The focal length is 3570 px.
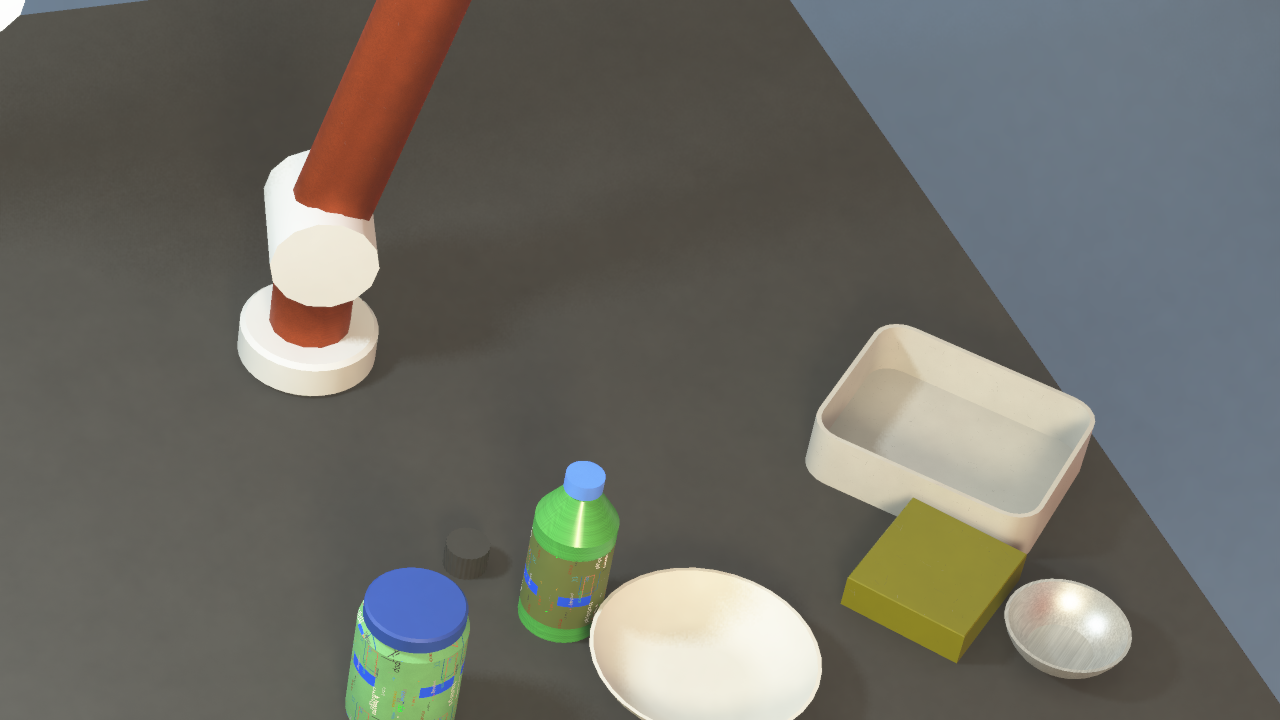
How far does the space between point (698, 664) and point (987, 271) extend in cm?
150.8

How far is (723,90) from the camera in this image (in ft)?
10.795

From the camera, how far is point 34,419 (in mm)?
2827

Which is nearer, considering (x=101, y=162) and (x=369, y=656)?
(x=369, y=656)

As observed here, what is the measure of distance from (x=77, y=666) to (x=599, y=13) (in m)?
0.978

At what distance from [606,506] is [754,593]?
0.159 m

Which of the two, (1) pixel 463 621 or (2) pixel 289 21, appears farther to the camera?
(2) pixel 289 21

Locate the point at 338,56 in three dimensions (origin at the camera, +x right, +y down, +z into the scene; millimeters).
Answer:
(-274, -276, 3240)

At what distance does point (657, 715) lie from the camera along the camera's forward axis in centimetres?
268.0

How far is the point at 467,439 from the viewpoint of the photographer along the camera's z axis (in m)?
2.886

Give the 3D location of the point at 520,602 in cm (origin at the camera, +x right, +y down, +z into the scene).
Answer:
(-9.2, 18.6, 273.9)

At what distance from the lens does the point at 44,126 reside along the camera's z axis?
3.102 metres

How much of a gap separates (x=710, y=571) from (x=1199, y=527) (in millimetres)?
1247

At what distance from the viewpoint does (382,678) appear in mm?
2575

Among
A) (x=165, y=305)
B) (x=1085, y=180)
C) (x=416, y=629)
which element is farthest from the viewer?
(x=1085, y=180)

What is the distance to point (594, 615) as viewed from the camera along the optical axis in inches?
107.42

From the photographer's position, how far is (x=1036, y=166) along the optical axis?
14.181 ft
